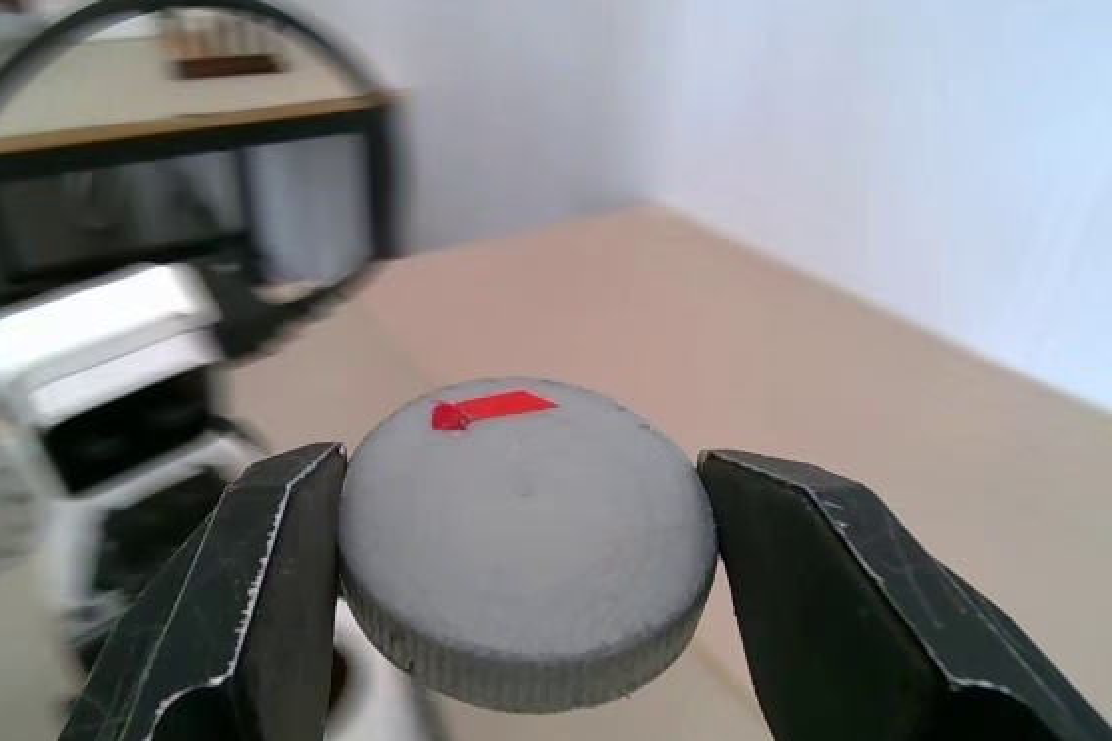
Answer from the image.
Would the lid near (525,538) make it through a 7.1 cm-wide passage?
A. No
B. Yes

B

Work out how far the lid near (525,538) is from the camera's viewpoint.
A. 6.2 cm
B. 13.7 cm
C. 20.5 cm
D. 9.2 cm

D

